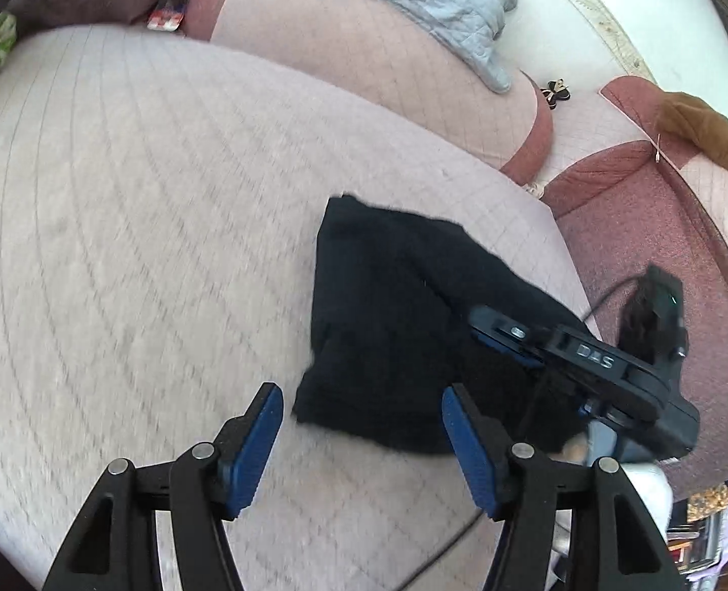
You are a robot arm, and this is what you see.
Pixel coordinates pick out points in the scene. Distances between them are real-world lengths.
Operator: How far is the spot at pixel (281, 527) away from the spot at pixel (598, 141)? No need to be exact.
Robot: 871 mm.
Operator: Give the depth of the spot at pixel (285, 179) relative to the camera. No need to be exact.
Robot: 245 mm.
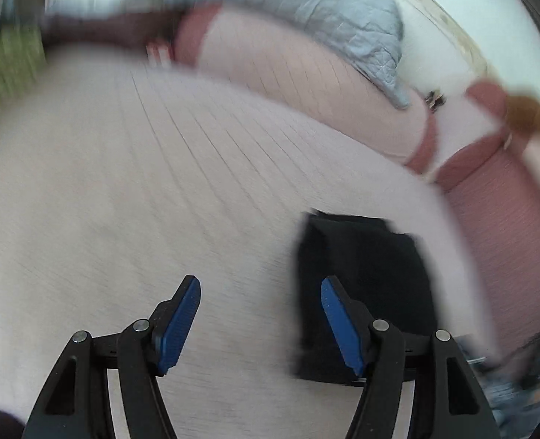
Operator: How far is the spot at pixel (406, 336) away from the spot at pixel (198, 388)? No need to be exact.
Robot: 137 mm.
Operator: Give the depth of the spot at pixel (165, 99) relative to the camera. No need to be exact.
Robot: 320 mm.
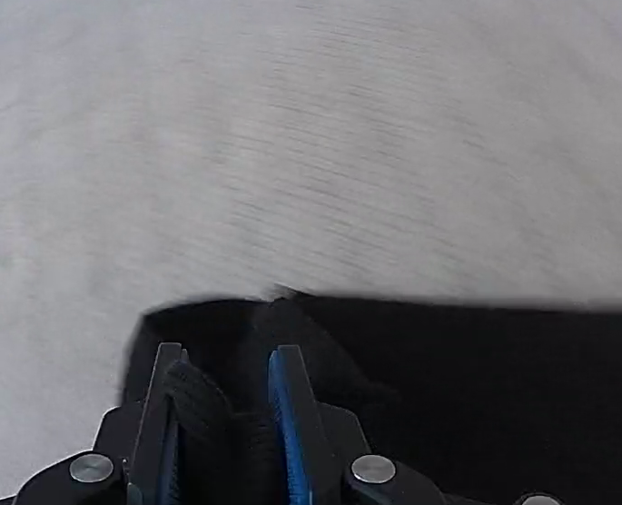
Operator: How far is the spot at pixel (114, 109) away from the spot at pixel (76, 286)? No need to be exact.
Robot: 91 mm.
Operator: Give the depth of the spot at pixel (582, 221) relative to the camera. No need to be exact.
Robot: 180 mm.
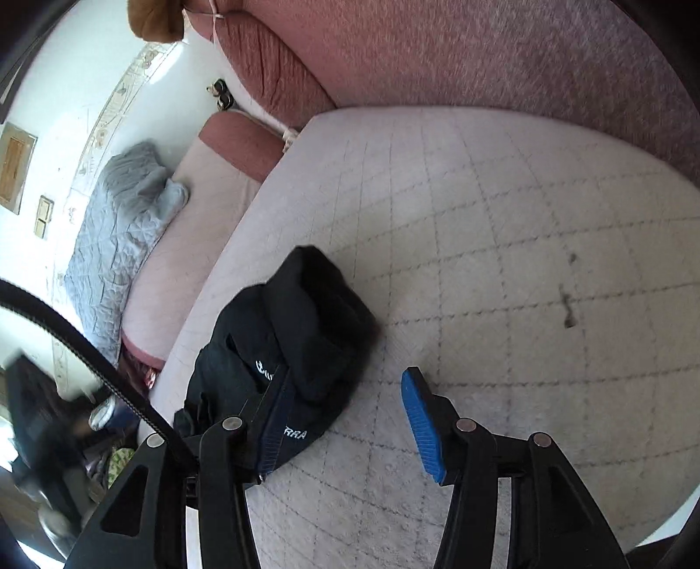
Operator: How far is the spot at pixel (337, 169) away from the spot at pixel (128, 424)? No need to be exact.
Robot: 1101 mm.
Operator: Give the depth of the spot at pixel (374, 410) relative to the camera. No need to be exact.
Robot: 133 mm.
